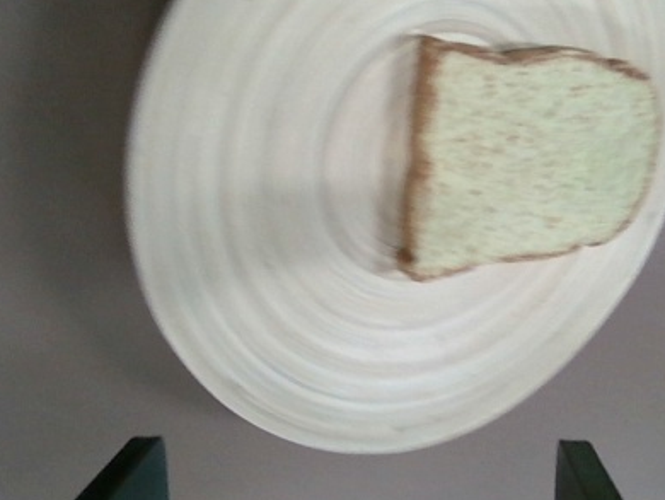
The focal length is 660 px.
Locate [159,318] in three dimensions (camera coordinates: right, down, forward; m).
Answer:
(-0.068, 0.027, 0.270)

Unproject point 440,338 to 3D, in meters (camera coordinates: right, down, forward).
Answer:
(0.062, 0.050, 0.373)

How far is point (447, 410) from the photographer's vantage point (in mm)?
380

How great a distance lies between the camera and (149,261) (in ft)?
0.855

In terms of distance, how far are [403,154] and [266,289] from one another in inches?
3.66

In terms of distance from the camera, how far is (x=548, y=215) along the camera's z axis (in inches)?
13.69

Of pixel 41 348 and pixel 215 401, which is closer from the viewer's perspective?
pixel 41 348

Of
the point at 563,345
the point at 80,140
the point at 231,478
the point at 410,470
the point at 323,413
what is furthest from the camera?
the point at 410,470

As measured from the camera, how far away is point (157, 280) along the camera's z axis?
10.50 inches

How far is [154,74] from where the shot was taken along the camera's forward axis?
0.756ft

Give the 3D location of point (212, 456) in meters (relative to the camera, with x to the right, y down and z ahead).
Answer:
(-0.062, 0.107, 0.355)

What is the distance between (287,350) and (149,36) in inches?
6.00

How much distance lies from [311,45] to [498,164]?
0.372 feet

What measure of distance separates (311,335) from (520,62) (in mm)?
166

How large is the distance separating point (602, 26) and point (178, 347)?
26.2 cm

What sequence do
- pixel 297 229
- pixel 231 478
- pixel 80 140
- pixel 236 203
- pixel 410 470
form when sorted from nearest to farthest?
pixel 80 140 < pixel 236 203 < pixel 297 229 < pixel 231 478 < pixel 410 470

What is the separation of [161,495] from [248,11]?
170mm

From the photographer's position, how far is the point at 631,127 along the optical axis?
33.9 cm

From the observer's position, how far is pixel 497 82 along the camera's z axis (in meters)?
0.305

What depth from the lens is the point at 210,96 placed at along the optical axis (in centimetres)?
25.2

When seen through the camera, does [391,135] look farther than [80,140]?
Yes

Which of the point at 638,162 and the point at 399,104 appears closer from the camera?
the point at 399,104

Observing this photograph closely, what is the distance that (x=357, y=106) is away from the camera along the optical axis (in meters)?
0.302
